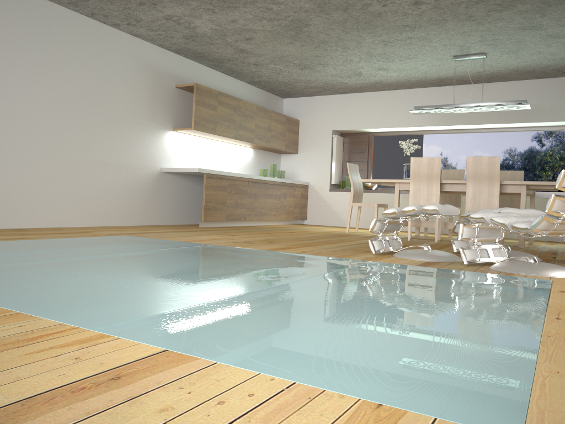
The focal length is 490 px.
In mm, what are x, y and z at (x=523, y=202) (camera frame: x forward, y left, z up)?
(5586, -2751, -57)

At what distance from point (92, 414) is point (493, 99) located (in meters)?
8.05

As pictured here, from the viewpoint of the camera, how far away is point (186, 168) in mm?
6590

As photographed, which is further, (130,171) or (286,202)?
(286,202)

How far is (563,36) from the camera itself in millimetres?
5617

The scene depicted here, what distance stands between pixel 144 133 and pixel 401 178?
468 centimetres

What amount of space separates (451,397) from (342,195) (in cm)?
802

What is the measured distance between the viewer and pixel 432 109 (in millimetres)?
6735

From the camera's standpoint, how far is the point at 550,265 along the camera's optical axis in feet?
10.6

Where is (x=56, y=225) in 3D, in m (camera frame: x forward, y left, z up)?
(5.45, 2.52, -0.31)

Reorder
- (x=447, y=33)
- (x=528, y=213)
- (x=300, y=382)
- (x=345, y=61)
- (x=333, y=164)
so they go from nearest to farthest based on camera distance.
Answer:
(x=300, y=382)
(x=528, y=213)
(x=447, y=33)
(x=345, y=61)
(x=333, y=164)

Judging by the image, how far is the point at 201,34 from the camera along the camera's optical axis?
6129mm

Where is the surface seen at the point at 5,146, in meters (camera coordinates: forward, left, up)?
(4.92, 2.79, 0.51)

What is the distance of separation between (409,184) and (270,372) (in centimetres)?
549

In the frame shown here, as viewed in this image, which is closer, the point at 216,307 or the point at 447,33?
the point at 216,307

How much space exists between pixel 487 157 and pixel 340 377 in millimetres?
4969

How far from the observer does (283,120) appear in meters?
8.97

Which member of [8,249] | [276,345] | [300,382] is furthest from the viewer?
[8,249]

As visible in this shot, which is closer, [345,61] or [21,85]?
[21,85]

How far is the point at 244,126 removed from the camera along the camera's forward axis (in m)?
7.87

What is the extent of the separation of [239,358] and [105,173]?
17.2 feet

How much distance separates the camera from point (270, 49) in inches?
260

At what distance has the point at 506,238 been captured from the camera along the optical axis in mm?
7427
